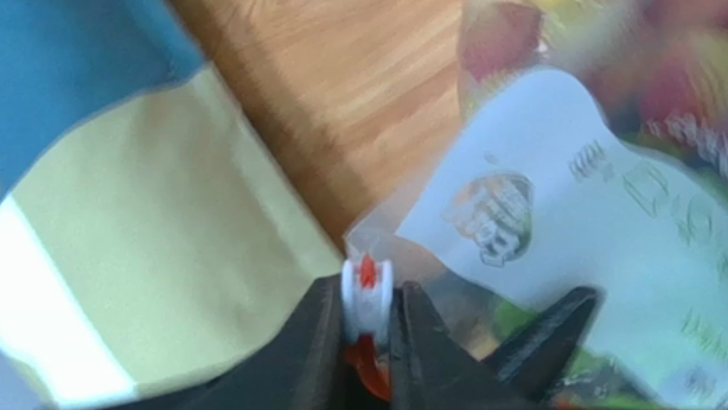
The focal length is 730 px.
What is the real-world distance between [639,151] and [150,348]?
0.365 m

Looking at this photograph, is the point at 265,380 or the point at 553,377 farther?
the point at 553,377

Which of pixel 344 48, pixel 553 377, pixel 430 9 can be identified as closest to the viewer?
pixel 553 377

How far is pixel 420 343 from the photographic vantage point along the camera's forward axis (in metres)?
0.109

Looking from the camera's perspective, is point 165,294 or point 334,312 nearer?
point 334,312

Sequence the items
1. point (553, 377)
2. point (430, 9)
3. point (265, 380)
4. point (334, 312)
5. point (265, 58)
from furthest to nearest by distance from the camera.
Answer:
point (265, 58), point (430, 9), point (553, 377), point (334, 312), point (265, 380)

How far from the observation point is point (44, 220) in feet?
1.564

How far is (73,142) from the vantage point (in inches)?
18.15

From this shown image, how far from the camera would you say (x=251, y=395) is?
0.292 ft

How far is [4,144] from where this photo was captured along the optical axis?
486 millimetres

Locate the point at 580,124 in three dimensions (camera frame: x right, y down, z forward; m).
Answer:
(0.052, -0.019, 0.175)

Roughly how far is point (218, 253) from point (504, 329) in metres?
0.309

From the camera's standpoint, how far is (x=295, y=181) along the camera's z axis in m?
0.540

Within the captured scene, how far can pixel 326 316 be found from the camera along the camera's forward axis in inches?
4.88

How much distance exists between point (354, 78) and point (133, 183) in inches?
6.17

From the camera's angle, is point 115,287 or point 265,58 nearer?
point 115,287

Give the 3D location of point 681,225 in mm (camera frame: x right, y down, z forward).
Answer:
(79, 5, 180)

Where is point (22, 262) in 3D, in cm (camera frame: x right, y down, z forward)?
(-23.7, 4.0, 50.1)

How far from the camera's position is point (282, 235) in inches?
18.54

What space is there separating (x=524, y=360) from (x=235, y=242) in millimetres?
321

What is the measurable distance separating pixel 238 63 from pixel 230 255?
16.1 centimetres

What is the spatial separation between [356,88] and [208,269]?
152mm

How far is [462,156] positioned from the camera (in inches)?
6.81
